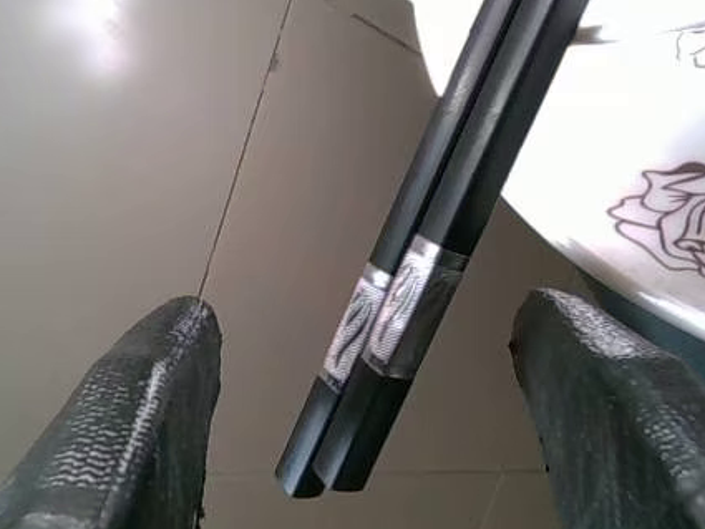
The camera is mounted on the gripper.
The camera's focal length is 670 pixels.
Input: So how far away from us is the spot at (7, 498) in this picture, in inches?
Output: The depth of the spot at (7, 498) is 2.3 inches.
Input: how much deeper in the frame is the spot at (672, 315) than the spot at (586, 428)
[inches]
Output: Depth-wise, the spot at (672, 315) exceeds the spot at (586, 428) by 2.8 inches.
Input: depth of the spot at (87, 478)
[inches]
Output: Along the camera's viewing axis, the spot at (87, 478) is 2.3 inches out.
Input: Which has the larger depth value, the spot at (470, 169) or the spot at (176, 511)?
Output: Looking at the spot at (470, 169) and the spot at (176, 511), the one further back is the spot at (470, 169).
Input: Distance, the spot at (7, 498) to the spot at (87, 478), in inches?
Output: The vector from the spot at (7, 498) to the spot at (87, 478) has a length of 0.3 inches.
